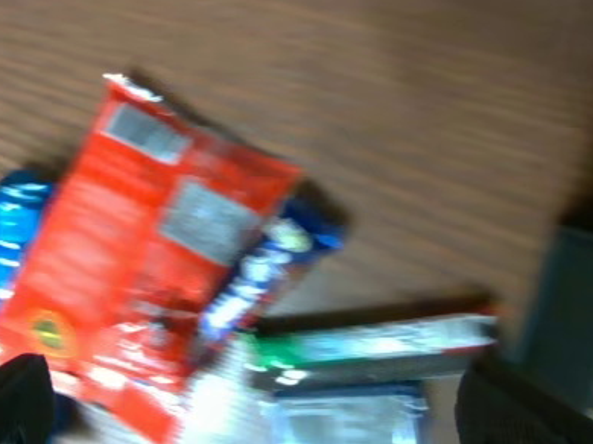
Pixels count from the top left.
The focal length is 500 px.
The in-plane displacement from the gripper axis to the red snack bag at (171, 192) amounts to 3.9 cm to the left and 3.1 cm down.
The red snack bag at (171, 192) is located 16.4 cm from the end effector's fingertips.
